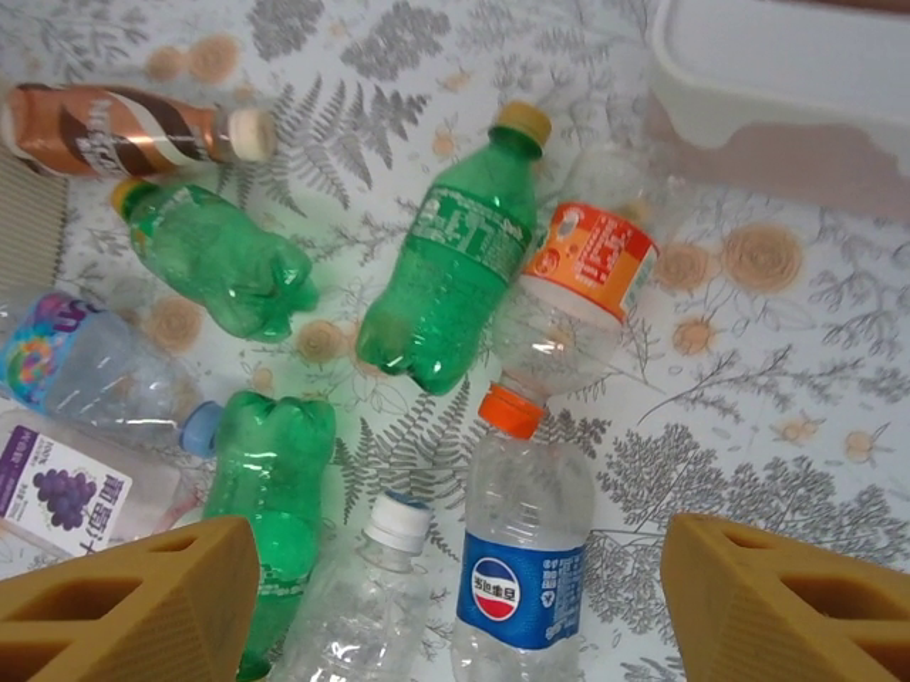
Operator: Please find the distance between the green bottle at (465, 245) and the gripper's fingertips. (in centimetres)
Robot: approx 19.6 cm
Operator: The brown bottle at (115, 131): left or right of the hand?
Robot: From what I can see, left.
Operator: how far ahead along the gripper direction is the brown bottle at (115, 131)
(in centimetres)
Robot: 29.5 cm more.
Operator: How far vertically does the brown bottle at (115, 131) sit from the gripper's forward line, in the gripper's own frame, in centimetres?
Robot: A correction of 3.6 cm up.
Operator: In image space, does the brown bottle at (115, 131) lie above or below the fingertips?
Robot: In the 2D image, the brown bottle at (115, 131) is above the fingertips.
